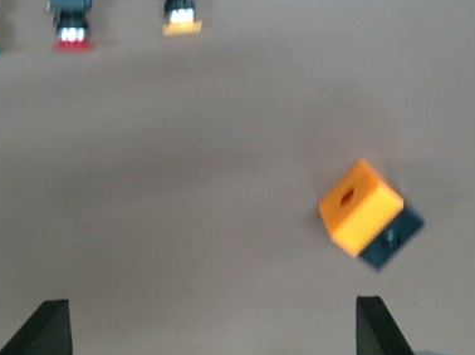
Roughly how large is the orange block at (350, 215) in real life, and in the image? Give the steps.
Real span: about 7.6 cm
Edge pixels: (331, 237), (384, 181)
Span in pixels = sqrt((384 - 331)^2 + (237 - 181)^2) = 77 px
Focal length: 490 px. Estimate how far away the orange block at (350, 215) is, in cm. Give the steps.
Distance = focal length * real span / span in pixels = 490 * 7.6 / 77 = 48.4 cm
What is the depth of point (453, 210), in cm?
55.4
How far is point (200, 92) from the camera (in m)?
0.509
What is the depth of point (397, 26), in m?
0.496
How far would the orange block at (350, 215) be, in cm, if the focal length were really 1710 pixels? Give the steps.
Distance = focal length * real span / span in pixels = 1710 * 7.6 / 77 = 168.8 cm
